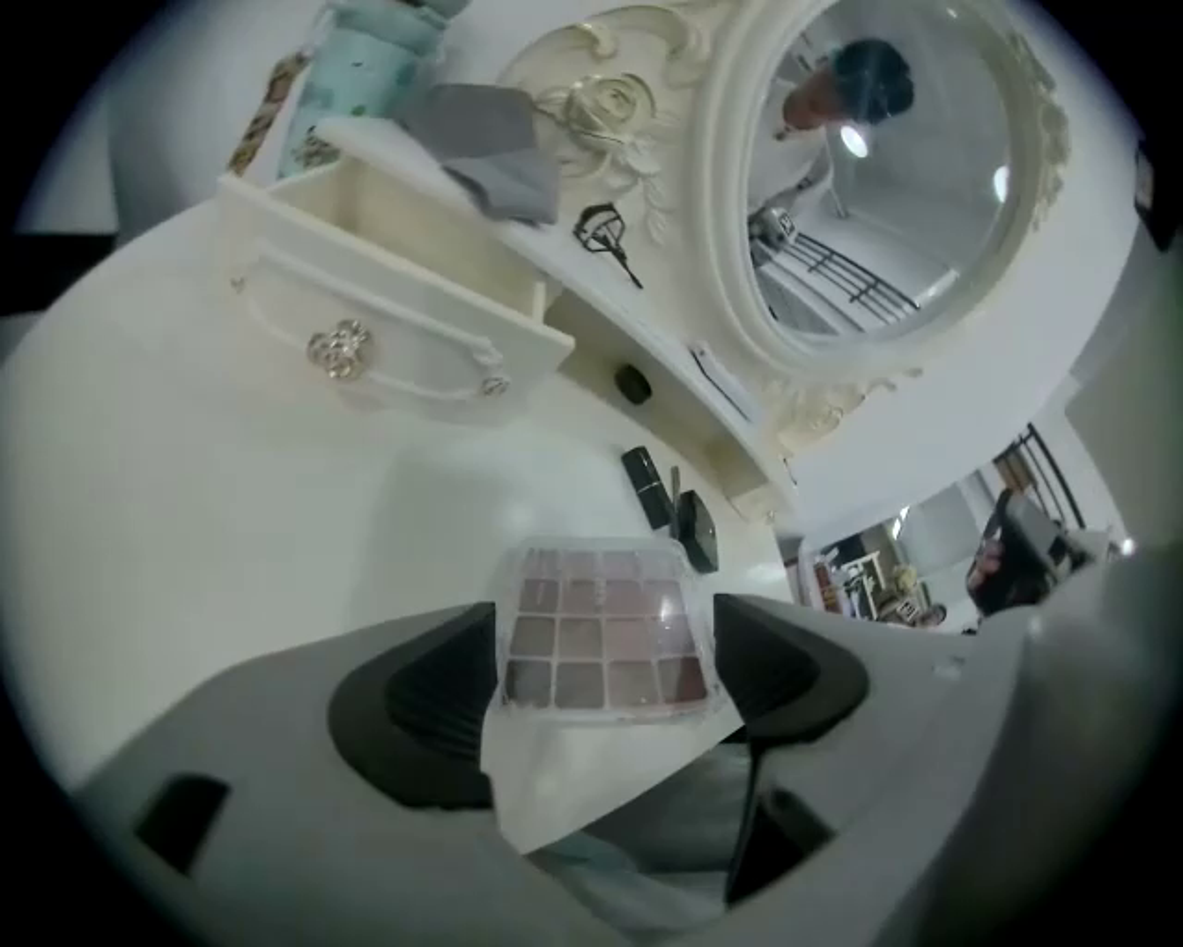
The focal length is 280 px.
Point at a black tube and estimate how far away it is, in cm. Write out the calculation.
Location: (646, 487)
Endpoints: (632, 450), (666, 526)
Apparent size = √((666 − 632)² + (526 − 450)²) = 83 px
True size ≈ 7.4 cm
Distance from the camera = focal length × true size ÷ apparent size = 280 × 7.4 ÷ 83 = 25.0 cm
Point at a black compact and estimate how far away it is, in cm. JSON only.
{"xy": [697, 529], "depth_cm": 24.8}
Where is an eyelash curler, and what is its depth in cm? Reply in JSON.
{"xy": [607, 233], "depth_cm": 18.0}
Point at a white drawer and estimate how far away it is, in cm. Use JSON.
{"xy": [392, 326], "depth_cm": 8.5}
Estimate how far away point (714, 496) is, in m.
0.40
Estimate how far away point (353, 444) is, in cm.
10.4
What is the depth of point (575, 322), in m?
0.28
